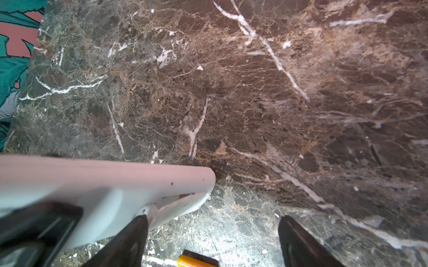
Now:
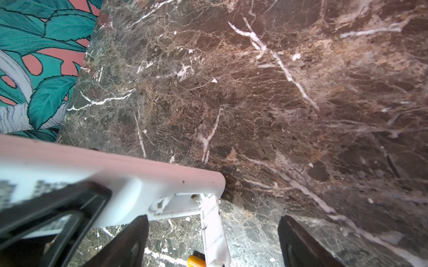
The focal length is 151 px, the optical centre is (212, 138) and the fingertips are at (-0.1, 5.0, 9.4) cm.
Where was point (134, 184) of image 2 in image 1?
[113, 195]
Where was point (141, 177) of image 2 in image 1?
[122, 186]
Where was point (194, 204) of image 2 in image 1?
[183, 204]
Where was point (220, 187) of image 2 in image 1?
[211, 183]
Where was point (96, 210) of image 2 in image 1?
[62, 235]
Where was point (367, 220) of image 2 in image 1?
[352, 207]
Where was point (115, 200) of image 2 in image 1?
[90, 217]
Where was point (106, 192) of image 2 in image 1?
[74, 211]
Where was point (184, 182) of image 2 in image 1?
[173, 184]
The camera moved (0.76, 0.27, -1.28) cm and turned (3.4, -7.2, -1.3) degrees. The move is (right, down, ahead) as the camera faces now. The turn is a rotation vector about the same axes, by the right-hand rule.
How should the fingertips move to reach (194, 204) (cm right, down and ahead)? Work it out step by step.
Match in image 1: (183, 204)
Lens distortion: small
Corrected for the turn = (183, 204) rotated by (-3.4, 7.2, 1.3) degrees = (200, 213)
Shift in y = 213 - 204 = 9 px, too small to triangulate
Estimated depth ~ 15.6 cm
Right of the camera ~ -1.8 cm
Down from the camera ~ 6.5 cm
From the fingertips = (right, down, depth) - fingertips = (-1.8, 6.5, 15.6) - (-0.1, 5.0, 9.4) = (-1.7, 1.5, 6.2) cm
Would the fingertips close on that exact spot? no
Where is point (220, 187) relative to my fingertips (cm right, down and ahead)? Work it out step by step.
Match in image 1: (211, 183)
Lens distortion: small
Corrected for the turn = (211, 183) rotated by (-3.4, 7.2, 1.3) degrees = (229, 193)
Shift in x = 229 - 220 = 9 px, too small to triangulate
Estimated depth ~ 15.9 cm
Right of the camera ~ 0.9 cm
Down from the camera ~ 4.8 cm
From the fingertips = (right, down, depth) - fingertips = (0.9, 4.8, 15.9) - (-0.1, 5.0, 9.4) = (1.0, -0.2, 6.5) cm
Would the fingertips close on that exact spot? no
